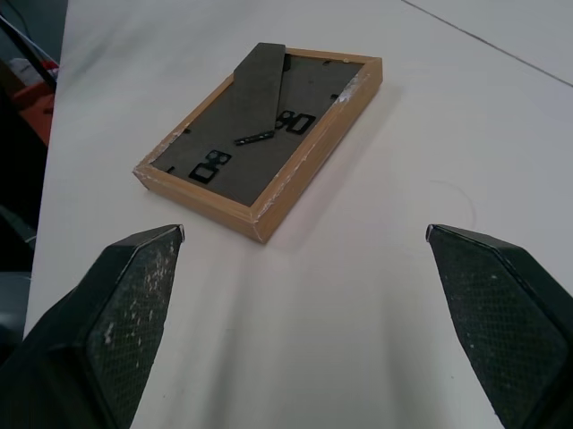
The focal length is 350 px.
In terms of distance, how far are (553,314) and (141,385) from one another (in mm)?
79

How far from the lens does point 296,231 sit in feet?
0.67

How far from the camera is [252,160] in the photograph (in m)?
0.21

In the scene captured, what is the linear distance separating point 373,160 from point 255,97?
96 mm

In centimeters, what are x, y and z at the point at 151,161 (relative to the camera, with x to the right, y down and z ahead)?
(-9.1, -3.7, 24.6)

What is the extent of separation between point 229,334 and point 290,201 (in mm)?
79

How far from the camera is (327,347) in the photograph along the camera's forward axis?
15.8 centimetres

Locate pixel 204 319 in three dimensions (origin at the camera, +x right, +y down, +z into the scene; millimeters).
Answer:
(-41, 56, 187)

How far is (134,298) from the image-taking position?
7.0 cm

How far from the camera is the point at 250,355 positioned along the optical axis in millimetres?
168

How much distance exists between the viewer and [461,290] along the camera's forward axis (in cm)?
8.6

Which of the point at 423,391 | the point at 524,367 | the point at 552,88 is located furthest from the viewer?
the point at 552,88

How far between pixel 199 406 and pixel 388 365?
0.09 m

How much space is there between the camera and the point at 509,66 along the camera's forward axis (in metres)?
0.23

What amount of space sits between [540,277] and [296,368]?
0.12 meters

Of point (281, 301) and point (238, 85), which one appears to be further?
point (238, 85)

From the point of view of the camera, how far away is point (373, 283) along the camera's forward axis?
0.551 ft

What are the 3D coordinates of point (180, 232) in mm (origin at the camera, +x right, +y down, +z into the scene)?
(-29, 5, 103)

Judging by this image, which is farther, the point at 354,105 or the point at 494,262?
the point at 354,105

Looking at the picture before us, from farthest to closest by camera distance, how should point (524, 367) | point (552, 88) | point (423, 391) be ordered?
point (552, 88) > point (423, 391) > point (524, 367)

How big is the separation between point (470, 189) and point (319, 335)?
4.23 inches

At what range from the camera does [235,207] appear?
192 millimetres

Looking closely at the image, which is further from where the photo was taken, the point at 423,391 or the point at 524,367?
the point at 423,391
